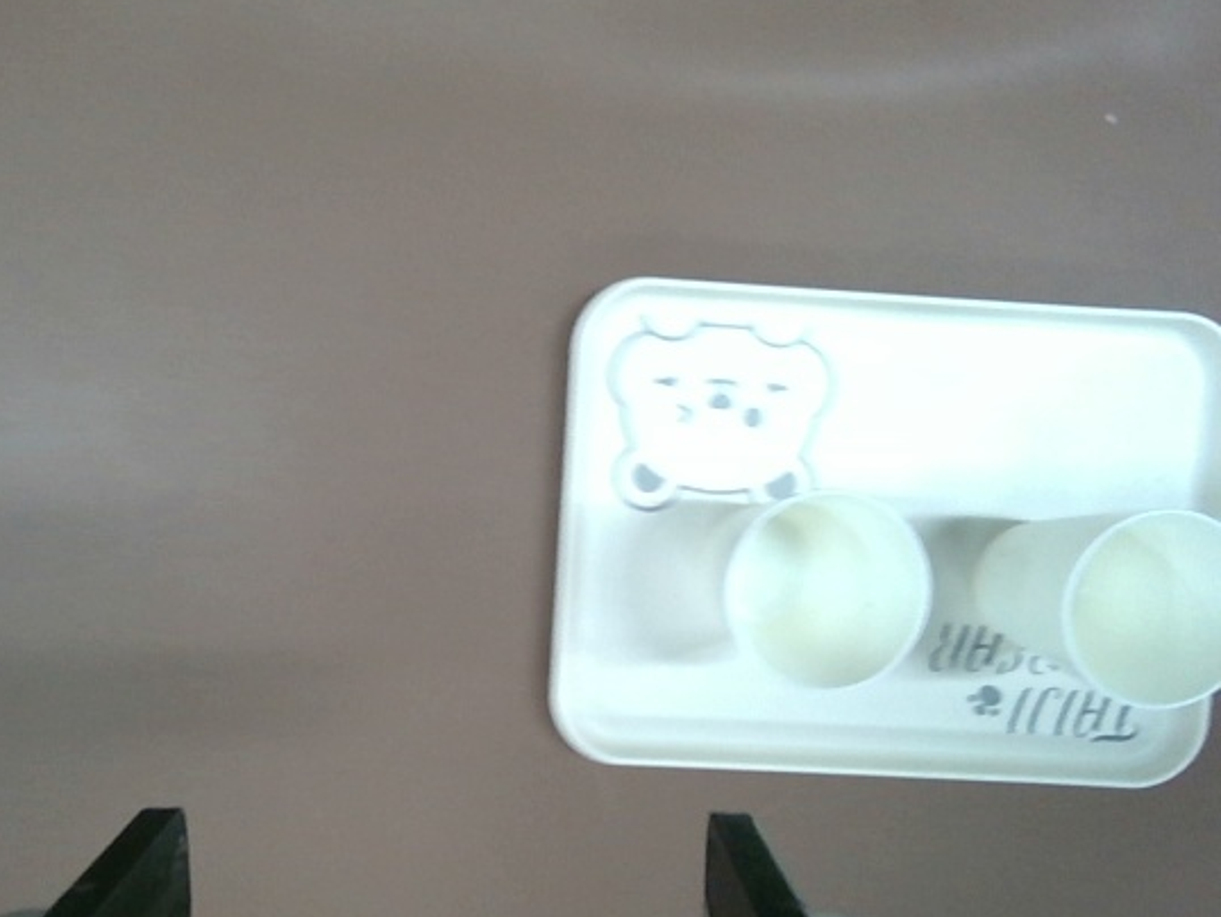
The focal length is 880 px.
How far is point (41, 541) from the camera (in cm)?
40.5
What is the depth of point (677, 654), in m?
0.41
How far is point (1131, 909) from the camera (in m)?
0.42
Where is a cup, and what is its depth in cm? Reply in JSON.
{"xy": [1113, 595], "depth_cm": 36.9}
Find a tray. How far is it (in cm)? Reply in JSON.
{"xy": [981, 416], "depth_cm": 40.5}
